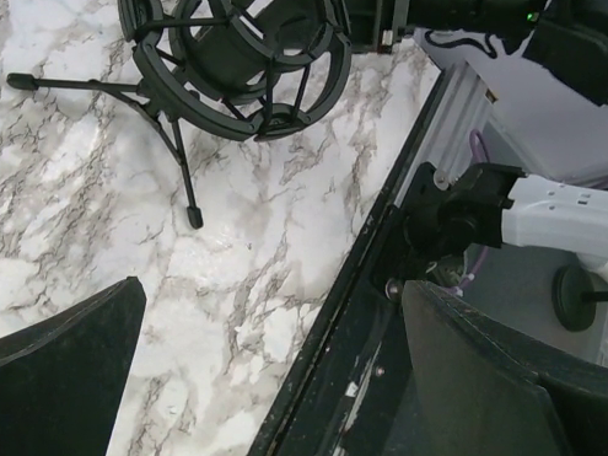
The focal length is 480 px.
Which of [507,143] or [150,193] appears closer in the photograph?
[150,193]

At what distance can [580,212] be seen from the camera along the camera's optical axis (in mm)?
454

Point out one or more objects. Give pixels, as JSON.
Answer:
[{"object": "black shock mount", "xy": [238, 25]}, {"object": "small tripod stand", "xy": [165, 117]}]

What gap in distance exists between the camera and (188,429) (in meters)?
0.424

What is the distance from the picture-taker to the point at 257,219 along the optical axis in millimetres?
500

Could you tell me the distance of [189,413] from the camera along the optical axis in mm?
427

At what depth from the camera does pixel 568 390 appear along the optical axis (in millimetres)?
66

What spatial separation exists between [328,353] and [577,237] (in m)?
0.274

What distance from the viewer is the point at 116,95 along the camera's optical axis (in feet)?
1.411

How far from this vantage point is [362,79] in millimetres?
624

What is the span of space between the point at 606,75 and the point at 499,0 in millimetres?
92

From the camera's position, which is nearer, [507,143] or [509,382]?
[509,382]

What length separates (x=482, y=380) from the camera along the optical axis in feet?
0.295

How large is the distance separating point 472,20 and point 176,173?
0.285 meters

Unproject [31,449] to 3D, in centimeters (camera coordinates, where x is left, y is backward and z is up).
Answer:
(4.9, -8.4, -4.0)

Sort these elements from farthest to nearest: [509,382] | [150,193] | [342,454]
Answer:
[342,454] → [150,193] → [509,382]

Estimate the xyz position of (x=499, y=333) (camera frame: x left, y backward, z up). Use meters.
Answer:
(-0.040, -0.099, -0.022)

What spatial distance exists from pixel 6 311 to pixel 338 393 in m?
0.330
